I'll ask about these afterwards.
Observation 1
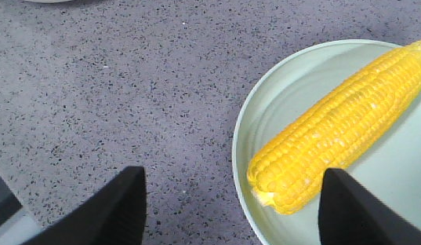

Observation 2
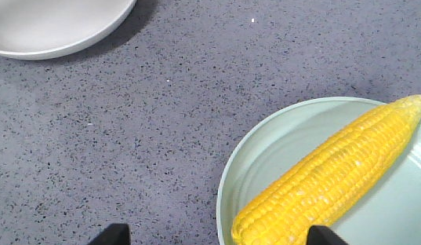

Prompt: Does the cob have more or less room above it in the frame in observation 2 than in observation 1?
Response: more

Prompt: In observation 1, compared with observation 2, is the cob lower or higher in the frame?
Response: higher

